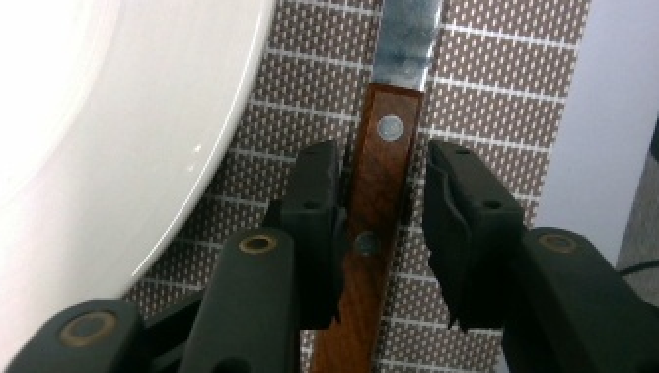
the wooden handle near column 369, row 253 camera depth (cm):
9.8
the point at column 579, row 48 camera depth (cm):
10.2
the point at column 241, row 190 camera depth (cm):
11.4
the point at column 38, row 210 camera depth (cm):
9.7
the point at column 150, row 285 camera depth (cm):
12.1
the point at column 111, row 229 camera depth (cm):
8.9
